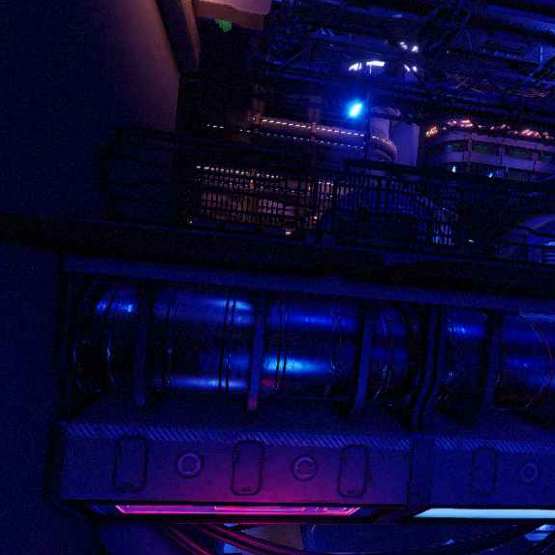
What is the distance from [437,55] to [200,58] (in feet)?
34.9

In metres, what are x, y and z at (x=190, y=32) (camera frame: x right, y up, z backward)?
(-2.01, 5.68, -7.41)

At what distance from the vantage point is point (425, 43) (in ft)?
37.3

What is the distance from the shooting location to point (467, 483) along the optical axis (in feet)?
14.4

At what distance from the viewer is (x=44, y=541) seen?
394cm

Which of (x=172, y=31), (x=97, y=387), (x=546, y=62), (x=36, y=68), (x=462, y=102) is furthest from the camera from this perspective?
(x=462, y=102)

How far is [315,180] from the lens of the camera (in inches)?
170

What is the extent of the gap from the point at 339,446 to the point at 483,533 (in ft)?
65.7

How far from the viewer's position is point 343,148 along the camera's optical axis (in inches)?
1104

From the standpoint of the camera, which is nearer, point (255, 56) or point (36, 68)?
point (36, 68)

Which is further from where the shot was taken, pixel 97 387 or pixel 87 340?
pixel 97 387

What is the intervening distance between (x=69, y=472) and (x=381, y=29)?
14840mm

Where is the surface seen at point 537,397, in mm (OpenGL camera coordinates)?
(4161, -1932, -4797)

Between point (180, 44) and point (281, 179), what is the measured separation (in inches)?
221

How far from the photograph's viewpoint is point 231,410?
4.76 meters

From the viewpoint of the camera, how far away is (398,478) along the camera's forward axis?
432 centimetres

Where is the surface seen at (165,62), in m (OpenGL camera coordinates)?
(-2.45, 4.71, -7.01)

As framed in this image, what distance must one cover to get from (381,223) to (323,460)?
1262cm

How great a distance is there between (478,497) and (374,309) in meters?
3.24

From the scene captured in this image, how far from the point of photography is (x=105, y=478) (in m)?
4.00

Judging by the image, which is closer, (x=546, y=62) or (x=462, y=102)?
(x=546, y=62)

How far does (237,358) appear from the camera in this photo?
14.2 feet

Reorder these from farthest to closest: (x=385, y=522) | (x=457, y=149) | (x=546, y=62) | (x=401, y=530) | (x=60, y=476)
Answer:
(x=457, y=149)
(x=401, y=530)
(x=546, y=62)
(x=385, y=522)
(x=60, y=476)
